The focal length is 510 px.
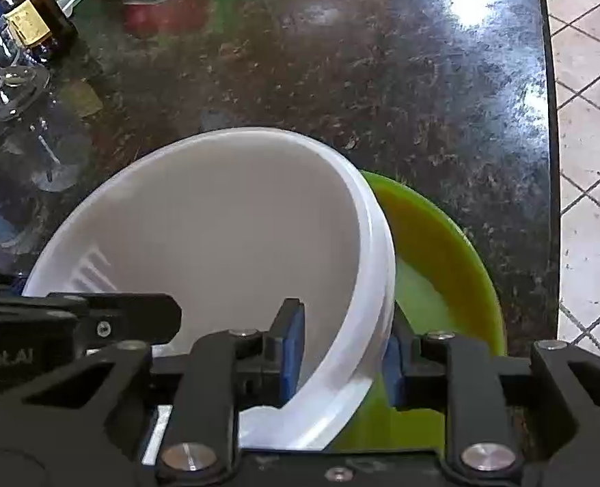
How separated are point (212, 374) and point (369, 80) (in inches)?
10.66

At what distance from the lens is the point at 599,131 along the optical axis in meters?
1.403

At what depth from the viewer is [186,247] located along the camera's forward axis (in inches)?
7.42

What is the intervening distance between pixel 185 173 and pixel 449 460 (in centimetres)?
14.4

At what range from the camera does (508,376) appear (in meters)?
0.085

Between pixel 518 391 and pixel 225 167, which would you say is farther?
pixel 225 167

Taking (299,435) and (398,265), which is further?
(398,265)

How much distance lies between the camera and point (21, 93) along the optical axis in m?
0.510

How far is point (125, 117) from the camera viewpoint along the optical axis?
40.5cm

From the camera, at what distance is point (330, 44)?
1.159 ft

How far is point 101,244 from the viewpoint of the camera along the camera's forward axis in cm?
17.8

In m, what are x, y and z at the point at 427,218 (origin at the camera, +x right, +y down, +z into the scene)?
(0.053, -0.010, 0.207)

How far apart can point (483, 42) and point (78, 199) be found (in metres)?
0.313

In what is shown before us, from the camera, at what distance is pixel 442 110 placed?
10.93 inches

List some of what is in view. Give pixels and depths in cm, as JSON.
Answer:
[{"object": "white bowl", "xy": [220, 231], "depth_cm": 18.5}]

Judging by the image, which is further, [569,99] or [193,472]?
[569,99]

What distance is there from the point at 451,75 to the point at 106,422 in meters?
0.285

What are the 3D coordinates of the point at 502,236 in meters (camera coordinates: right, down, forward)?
(0.092, -0.002, 0.221)
